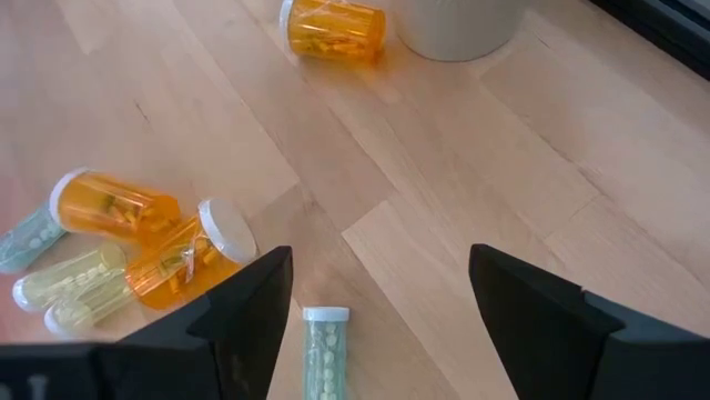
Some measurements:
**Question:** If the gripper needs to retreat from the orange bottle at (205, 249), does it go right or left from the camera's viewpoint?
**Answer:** right

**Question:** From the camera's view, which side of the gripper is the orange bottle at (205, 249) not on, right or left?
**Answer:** right

